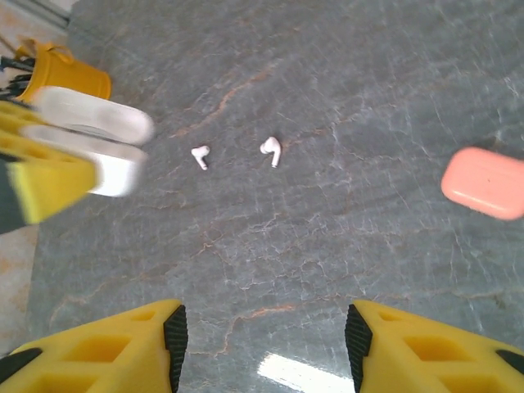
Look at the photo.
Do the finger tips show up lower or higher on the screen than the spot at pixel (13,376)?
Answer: higher
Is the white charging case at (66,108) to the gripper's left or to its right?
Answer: left
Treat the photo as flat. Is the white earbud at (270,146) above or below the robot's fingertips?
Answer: above
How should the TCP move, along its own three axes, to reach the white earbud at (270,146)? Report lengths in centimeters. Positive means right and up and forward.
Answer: [0.5, -3.5, 27.0]
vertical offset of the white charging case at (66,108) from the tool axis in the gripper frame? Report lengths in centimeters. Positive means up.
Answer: 3.7
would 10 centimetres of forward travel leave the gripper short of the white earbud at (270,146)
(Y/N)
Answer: Y
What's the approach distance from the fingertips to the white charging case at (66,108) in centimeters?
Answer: 11.4
